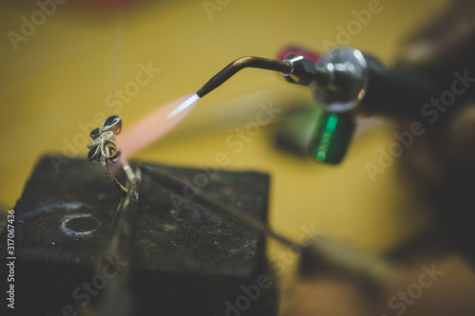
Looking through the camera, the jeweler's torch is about 11.5 inches away.
